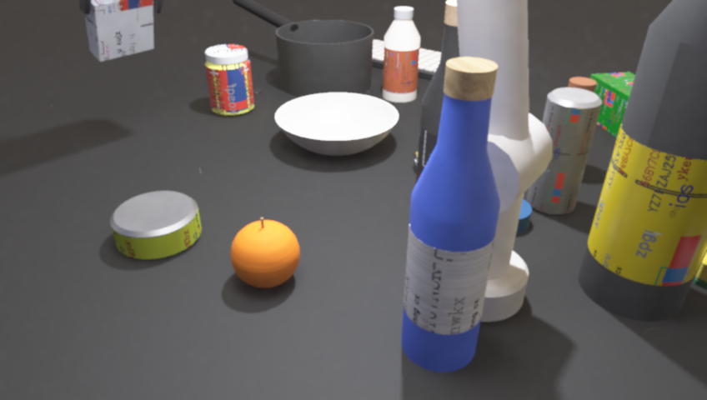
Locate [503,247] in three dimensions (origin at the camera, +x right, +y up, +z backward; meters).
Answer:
(0.123, -0.039, -0.436)

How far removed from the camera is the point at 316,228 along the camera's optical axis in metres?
0.577

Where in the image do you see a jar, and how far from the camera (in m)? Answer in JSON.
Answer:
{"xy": [229, 80], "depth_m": 0.807}

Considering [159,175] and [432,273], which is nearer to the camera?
[432,273]

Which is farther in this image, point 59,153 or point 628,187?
point 59,153

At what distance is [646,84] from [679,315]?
0.213 metres

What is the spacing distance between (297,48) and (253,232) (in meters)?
0.485

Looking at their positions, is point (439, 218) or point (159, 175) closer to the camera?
point (439, 218)

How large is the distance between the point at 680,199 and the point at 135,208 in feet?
1.603

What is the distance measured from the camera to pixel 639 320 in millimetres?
459

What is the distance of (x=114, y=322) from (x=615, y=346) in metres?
0.418

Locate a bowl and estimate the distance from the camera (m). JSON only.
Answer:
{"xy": [337, 122], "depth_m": 0.802}

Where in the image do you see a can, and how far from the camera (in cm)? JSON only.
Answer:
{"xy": [156, 225], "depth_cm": 51.9}

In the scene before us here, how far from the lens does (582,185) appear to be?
26.01 inches

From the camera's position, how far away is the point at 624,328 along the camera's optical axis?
45.1 centimetres

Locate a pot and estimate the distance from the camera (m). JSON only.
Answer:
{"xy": [319, 59], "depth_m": 0.869}

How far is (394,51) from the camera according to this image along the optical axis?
0.859m

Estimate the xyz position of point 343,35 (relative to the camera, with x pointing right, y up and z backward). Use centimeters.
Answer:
(-2.0, 31.0, -100.6)

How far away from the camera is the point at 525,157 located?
387mm

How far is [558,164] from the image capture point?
566 mm

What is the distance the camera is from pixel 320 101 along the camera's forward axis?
805mm
